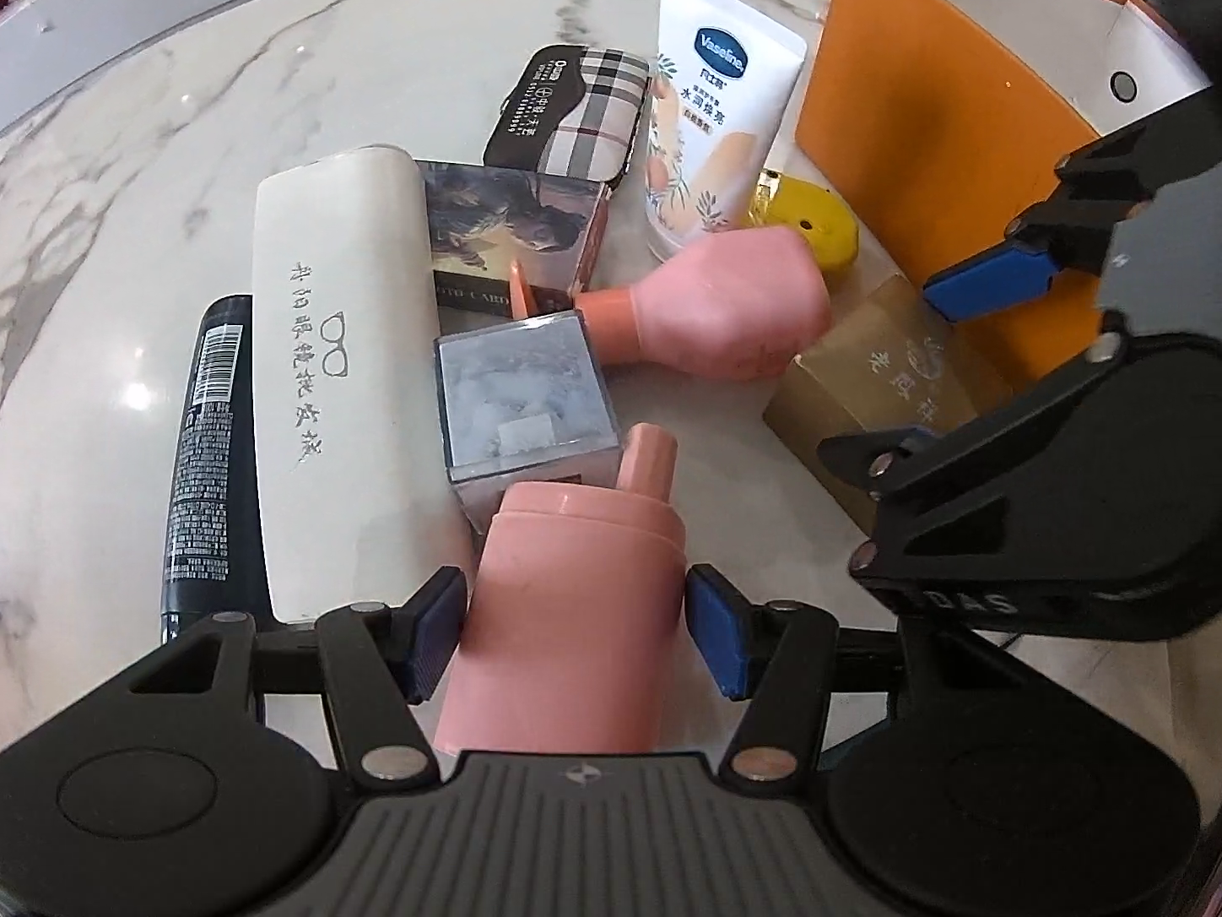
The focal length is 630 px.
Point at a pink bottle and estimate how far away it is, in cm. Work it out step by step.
Location: (576, 603)
Edges: (478, 574), (680, 614)
Apparent size = √((680 − 478)² + (614 − 574)²) = 206 px
True size ≈ 4.6 cm
Distance = focal length × true size / apparent size = 630 × 4.6 / 206 = 14.1 cm
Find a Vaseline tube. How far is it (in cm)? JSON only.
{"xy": [727, 69], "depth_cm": 16.3}
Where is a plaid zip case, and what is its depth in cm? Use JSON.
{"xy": [571, 115], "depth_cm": 25.3}
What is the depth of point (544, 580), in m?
0.133
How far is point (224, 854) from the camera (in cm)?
4.2
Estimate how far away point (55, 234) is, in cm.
27.1
